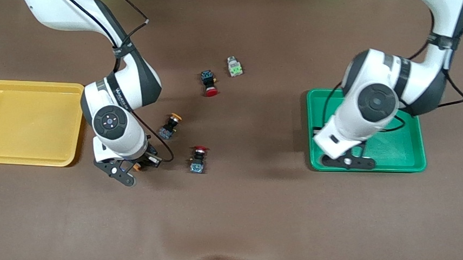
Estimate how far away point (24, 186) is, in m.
1.04
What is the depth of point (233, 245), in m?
0.97
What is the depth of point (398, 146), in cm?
105.9
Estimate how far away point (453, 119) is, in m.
1.09
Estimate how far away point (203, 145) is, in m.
1.07
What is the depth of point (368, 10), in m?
1.23
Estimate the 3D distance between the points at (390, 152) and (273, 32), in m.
0.53
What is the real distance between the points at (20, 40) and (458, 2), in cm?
124.4
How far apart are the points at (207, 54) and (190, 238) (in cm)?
57.1
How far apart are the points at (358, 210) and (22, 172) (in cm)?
98.8
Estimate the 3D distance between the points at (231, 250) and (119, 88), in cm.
53.6
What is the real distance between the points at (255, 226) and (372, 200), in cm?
34.5
